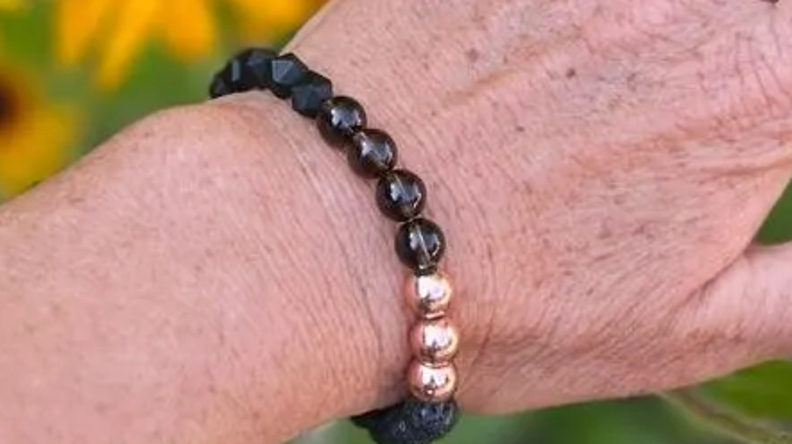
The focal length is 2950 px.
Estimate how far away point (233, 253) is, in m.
0.47
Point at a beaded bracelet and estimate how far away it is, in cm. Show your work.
Location: (411, 239)
Endpoints: (285, 51), (454, 423)
Span in pixels = √((454 − 285)² + (423 − 51)²) = 409 px
True span ≈ 6.7 cm
Depth = focal length × true span / span in pixels = 2950 × 6.7 / 409 = 48.3 cm
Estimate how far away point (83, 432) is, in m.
0.45
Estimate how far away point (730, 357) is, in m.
0.48
